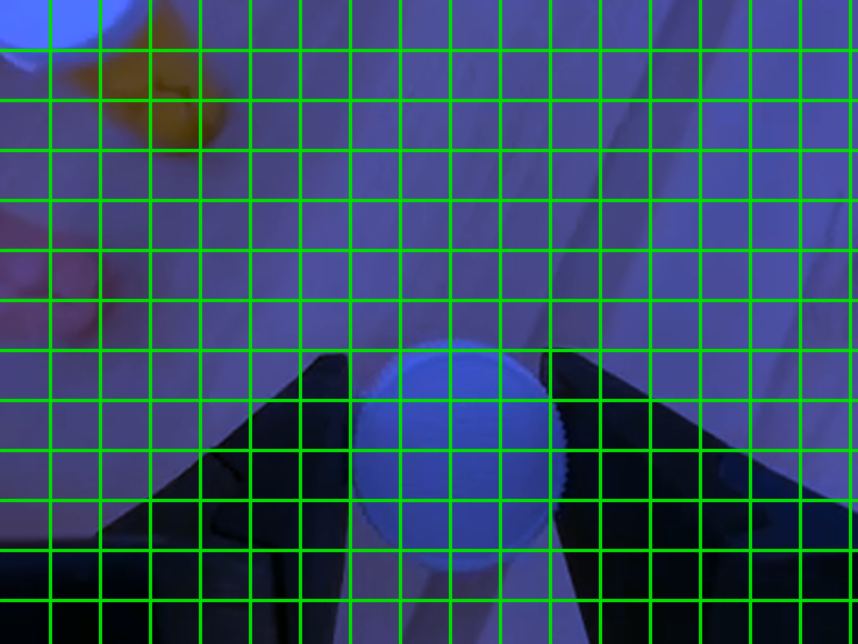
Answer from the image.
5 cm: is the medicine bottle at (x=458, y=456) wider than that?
No

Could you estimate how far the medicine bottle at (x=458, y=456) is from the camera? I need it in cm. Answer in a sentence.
The medicine bottle at (x=458, y=456) lies at roughly 9.0 cm from the camera.

